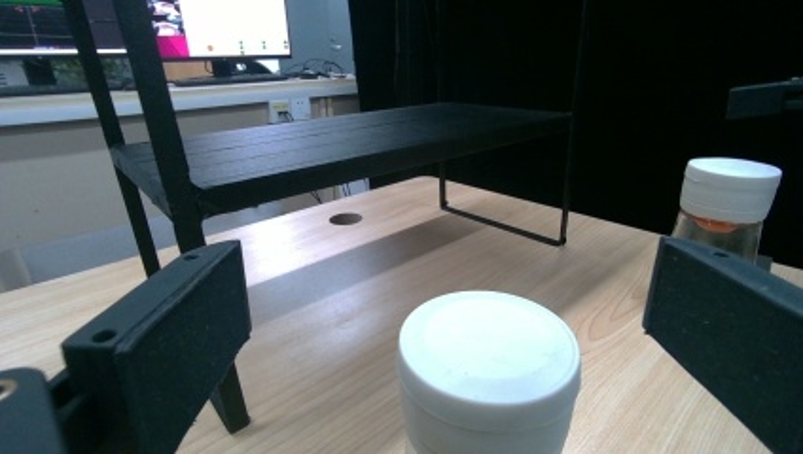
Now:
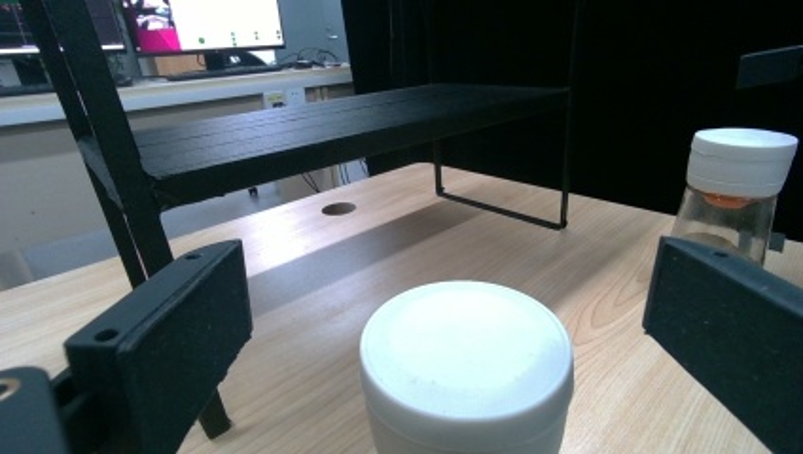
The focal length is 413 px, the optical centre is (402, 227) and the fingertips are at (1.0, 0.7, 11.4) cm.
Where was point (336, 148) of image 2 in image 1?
[359, 165]
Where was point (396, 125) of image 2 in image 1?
[415, 145]
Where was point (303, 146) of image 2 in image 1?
[330, 163]
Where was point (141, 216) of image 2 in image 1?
[185, 223]
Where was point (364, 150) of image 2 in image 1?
[384, 167]
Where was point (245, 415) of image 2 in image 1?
[263, 412]
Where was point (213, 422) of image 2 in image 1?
[233, 418]
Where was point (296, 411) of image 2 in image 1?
[311, 410]
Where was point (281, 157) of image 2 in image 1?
[310, 173]
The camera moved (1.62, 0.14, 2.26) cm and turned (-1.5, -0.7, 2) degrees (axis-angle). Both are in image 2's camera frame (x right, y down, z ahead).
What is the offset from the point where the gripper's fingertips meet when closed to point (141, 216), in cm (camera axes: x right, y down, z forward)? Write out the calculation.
In image 1: (185, 223)
Lens distortion: small
Without the rotation = (185, 223) rotated by (1.5, 0.7, -2) degrees = (191, 220)
Shift in x = 191 − 141 = 50 px
Pixels from centre = 191 − 402 = -211 px
Depth = (focal length × move right − pixels from centre × move ahead) ÷ shift = (413 × 1.62 − (-211) × 2.26) ÷ 50 = (669.06 − (-476.86)) ÷ 50 = 1145.92 ÷ 50 = 22.9 cm
Right of the camera ≈ -14.6 cm
Down from the camera ≈ -0.6 cm
Offset = (right, down, depth) − fingertips = (-14.6, -0.6, 22.9) − (1.0, 0.7, 11.4) = (-15.6, -1.3, 11.5) cm
Is that point where the fingertips would close? no
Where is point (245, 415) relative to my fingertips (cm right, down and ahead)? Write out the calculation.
In image 1: (263, 412)
Lens distortion: small
Without the rotation = (263, 412) rotated by (1.5, 0.7, -2) degrees = (276, 403)
Shift in x = 276 − 245 = 31 px
Pixels from centre = 276 − 402 = -126 px
Depth = (focal length × move right − pixels from centre × move ahead) ÷ shift = (413 × 1.62 − (-126) × 2.26) ÷ 31 = (669.06 − (-284.76)) ÷ 31 = 953.82 ÷ 31 = 30.8 cm
Right of the camera = (x − centre x) × depth ÷ focal length = (245 − 402) × 30.8 ÷ 413 = -11.7 cm
Down from the camera = (y − centre y) × depth ÷ focal length = (415 − 227) × 30.8 ÷ 413 = 14.0 cm
Offset = (right, down, depth) − fingertips = (-11.7, 14.0, 30.8) − (1.0, 0.7, 11.4) = (-12.7, 13.3, 19.4) cm
Is that point where the fingertips would close? no
